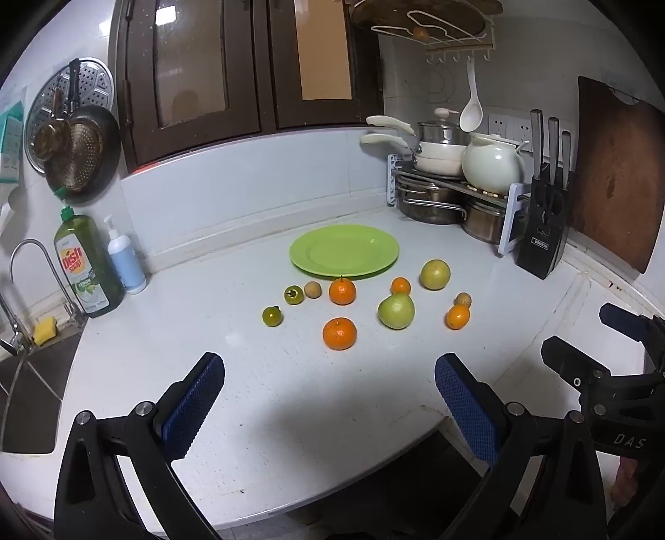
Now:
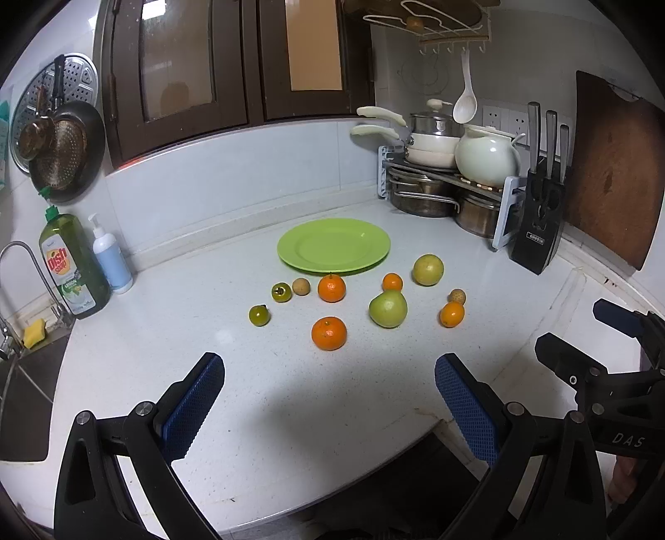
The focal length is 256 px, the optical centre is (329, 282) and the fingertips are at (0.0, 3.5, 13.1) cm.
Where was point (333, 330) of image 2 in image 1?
[343, 330]
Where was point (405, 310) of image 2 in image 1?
[413, 312]
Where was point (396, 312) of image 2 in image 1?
[404, 314]
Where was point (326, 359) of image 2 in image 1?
[335, 358]
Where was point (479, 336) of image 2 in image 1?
[483, 337]
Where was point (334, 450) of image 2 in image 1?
[342, 444]
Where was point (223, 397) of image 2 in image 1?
[234, 394]
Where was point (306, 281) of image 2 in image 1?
[317, 284]
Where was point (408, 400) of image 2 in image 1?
[414, 397]
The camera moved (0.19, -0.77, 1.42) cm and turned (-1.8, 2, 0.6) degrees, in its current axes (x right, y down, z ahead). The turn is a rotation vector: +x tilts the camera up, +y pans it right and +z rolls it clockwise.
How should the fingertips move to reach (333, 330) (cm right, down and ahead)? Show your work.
Match in image 1: (343, 330)
Lens distortion: small
Without the rotation = (343, 330) rotated by (1.8, -2, -0.6) degrees = (334, 322)
Disparity in y = 322 − 330 = -8 px, too small to triangulate
Depth ≈ 29.1 cm
Right of the camera ≈ 0.4 cm
Down from the camera ≈ 5.6 cm
From the fingertips = (right, down, depth) − fingertips = (0.4, 5.6, 29.1) − (0.0, 3.5, 13.1) = (0.4, 2.1, 16.0) cm
If I closed now, would that point be between the fingertips? no
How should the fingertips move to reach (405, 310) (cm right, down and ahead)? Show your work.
Match in image 1: (413, 312)
Lens distortion: small
Without the rotation = (413, 312) rotated by (1.8, -2, -0.6) degrees = (403, 303)
Disparity in y = 303 − 310 = -7 px, too small to triangulate
Depth ≈ 31.7 cm
Right of the camera ≈ 9.8 cm
Down from the camera ≈ 3.5 cm
From the fingertips = (right, down, depth) − fingertips = (9.8, 3.5, 31.7) − (0.0, 3.5, 13.1) = (9.8, 0.0, 18.6) cm
If I closed now, would that point be between the fingertips? no
